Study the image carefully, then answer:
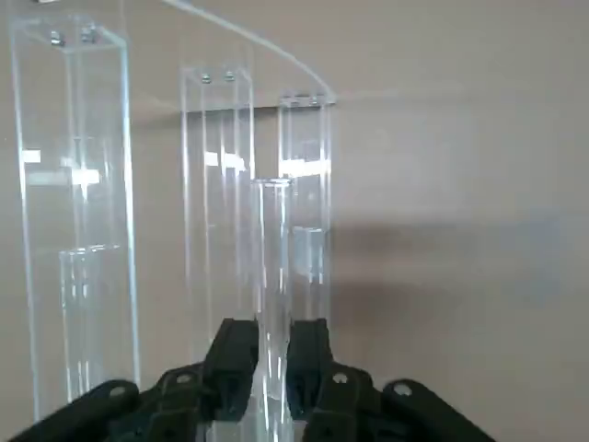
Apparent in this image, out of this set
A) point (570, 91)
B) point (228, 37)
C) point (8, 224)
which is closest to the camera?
point (570, 91)

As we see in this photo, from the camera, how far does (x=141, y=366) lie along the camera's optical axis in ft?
1.35

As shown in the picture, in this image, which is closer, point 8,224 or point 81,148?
point 81,148

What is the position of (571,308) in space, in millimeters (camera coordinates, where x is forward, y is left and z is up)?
(316, -246, -75)

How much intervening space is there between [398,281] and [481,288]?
75 mm

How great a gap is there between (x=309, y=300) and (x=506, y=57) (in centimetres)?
28.9

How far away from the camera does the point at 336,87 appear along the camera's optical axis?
34.5 cm

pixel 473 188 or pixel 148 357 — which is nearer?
pixel 473 188

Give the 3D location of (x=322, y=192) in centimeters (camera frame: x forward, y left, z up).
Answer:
(35.5, -2.5, 3.2)

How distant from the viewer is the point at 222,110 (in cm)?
36.9

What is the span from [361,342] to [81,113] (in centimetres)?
39.8

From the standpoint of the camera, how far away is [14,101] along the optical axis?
422 mm

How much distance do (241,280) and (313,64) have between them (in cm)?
23.0

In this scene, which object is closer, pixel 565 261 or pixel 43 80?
pixel 565 261

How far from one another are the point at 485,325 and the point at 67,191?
473mm

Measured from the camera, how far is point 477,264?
33.0cm

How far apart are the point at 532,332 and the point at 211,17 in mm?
438

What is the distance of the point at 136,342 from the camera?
0.41 metres

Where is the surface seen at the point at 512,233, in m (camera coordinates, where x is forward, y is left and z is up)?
(0.322, -0.196, -0.008)

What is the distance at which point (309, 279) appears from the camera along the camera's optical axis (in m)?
0.36

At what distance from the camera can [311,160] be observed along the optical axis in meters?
0.35

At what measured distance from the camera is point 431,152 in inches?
13.05

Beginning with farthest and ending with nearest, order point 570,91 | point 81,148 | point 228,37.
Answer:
point 81,148
point 228,37
point 570,91
